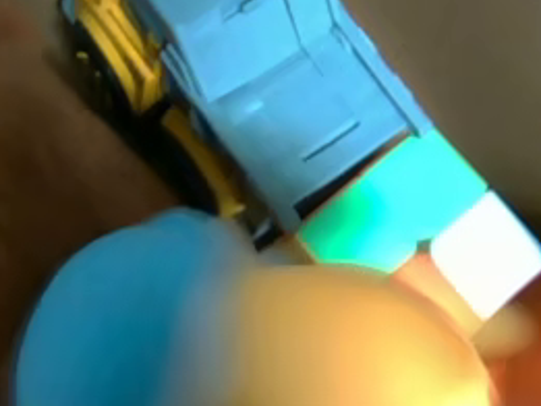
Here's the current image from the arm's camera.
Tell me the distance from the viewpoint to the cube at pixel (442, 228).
~178 mm
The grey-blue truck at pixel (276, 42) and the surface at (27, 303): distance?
~88 mm
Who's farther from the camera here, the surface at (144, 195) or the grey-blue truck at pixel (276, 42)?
The grey-blue truck at pixel (276, 42)
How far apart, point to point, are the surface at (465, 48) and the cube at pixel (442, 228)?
~57 mm
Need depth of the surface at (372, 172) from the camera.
~173 mm
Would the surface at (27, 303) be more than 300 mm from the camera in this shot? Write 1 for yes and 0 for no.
0
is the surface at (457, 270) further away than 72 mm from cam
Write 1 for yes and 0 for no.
1
